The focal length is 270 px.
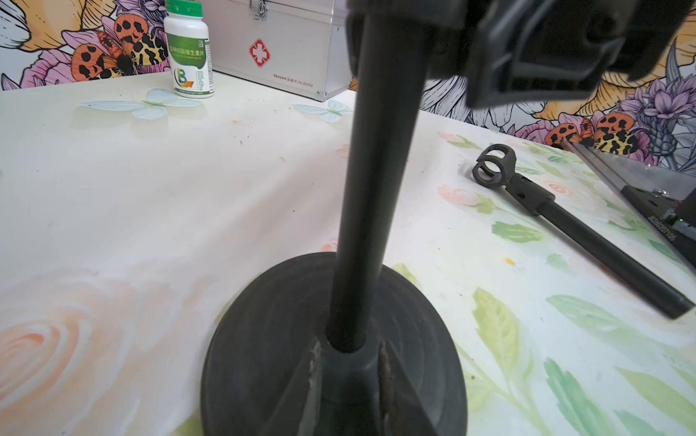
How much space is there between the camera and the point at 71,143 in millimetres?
240

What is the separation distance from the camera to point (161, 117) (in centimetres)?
31.2

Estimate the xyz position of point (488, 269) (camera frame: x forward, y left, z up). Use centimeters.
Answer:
(19.9, -10.5, -3.6)

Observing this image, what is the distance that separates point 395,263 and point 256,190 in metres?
0.130

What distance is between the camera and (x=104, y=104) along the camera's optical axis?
1.020 feet

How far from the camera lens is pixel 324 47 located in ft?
1.364

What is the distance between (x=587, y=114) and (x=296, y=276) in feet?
2.146

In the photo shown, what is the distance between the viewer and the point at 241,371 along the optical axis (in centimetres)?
11.0

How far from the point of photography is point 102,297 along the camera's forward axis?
139mm

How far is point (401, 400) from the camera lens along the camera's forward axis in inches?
2.71

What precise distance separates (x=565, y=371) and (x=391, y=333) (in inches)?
4.09

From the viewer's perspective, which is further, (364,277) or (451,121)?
(451,121)

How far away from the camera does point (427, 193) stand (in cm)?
27.5

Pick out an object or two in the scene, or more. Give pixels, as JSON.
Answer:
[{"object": "black pole", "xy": [375, 160]}]

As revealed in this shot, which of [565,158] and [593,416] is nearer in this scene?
[593,416]

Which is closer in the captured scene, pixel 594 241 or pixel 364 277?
pixel 364 277

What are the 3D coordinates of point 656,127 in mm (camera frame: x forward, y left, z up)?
(484, -576, 158)

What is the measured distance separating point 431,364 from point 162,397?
0.112 metres
